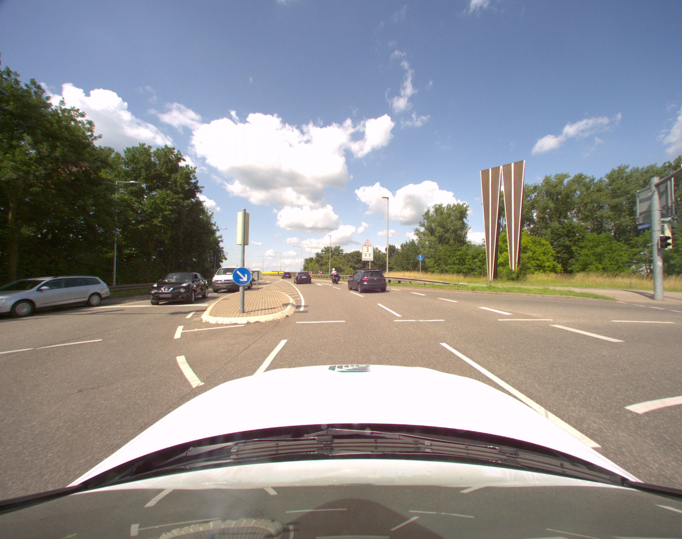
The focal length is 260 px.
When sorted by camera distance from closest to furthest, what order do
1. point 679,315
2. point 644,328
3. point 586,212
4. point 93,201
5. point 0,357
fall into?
point 0,357 < point 644,328 < point 679,315 < point 93,201 < point 586,212

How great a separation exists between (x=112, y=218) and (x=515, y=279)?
106 feet

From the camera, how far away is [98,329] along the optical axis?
6948mm

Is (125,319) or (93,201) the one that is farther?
(93,201)

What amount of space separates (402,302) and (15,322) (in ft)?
45.2

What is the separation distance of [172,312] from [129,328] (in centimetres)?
303

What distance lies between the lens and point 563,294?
12306mm

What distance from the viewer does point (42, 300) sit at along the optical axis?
1006cm

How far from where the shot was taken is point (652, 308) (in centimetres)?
907

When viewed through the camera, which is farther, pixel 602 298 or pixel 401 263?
pixel 401 263

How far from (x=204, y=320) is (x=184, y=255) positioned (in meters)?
29.4

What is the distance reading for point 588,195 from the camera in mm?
62536

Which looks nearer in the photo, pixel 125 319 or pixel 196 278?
pixel 125 319

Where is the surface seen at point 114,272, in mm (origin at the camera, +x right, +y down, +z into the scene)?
(-18082, 350, 19931)

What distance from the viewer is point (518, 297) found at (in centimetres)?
1229

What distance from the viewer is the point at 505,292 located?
13.6 meters

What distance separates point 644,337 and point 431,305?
226 inches

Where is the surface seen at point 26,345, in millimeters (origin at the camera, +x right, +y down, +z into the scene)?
(-6719, 1608, 5366)

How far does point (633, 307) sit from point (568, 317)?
174 inches

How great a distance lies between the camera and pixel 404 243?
72617mm

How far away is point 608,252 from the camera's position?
4628 cm

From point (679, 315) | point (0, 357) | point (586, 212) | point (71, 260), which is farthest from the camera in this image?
point (586, 212)

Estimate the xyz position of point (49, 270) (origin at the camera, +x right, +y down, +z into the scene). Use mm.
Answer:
(-19456, 142, 16778)
